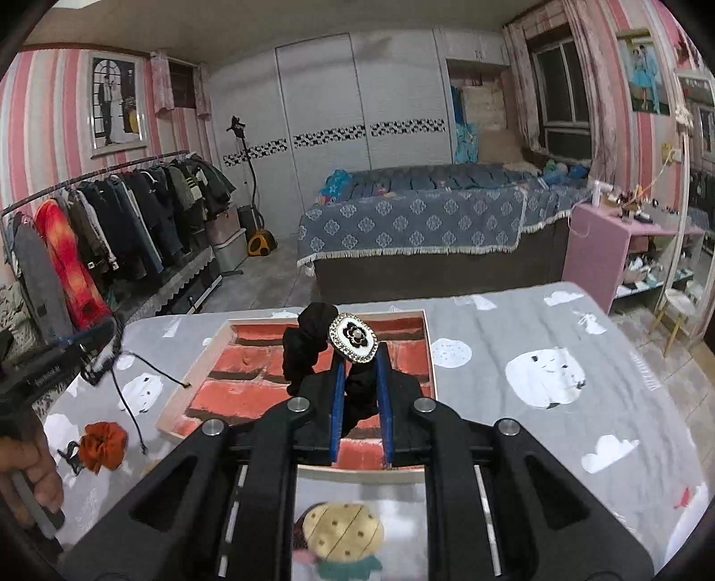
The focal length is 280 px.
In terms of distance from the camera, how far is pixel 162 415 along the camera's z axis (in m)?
0.262

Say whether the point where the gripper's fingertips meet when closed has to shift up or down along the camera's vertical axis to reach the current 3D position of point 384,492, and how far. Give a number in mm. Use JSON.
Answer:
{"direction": "down", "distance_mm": 155}

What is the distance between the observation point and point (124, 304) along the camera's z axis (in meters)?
1.497

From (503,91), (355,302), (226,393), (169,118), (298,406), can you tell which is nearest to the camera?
(298,406)

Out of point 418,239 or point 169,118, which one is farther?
point 169,118

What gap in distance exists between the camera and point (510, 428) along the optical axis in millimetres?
58

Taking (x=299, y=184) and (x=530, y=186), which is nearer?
(x=530, y=186)

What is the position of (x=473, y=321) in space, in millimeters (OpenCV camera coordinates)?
(177, 57, 393)

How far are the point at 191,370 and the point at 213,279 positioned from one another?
2.437m

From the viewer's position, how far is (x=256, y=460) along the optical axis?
0.167ft

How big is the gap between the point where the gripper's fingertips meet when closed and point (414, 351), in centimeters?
25.3

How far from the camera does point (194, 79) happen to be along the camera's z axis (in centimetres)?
230.4

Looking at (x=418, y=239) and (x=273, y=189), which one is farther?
(x=273, y=189)

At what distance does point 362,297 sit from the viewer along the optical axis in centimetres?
165.4

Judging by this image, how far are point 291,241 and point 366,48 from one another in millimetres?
2653

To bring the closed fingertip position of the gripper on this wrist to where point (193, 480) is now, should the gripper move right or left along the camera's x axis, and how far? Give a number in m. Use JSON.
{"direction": "left", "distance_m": 0.037}

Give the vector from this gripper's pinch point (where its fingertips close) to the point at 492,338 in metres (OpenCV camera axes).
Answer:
(0.189, 0.040, 0.220)

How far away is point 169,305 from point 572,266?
113.15 inches

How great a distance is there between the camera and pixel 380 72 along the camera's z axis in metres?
2.568

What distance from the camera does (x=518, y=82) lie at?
2154 mm

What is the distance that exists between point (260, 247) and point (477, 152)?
9.569ft

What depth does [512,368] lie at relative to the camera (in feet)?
0.966

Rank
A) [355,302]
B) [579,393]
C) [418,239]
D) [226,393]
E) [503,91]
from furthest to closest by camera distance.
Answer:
[503,91] > [355,302] > [418,239] > [226,393] > [579,393]

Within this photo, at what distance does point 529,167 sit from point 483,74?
1509 millimetres

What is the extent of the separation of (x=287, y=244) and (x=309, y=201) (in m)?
0.616

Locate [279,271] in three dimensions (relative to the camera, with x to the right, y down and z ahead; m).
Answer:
(-0.750, -0.126, 2.626)

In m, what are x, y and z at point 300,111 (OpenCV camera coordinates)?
(-0.682, -2.104, 2.850)
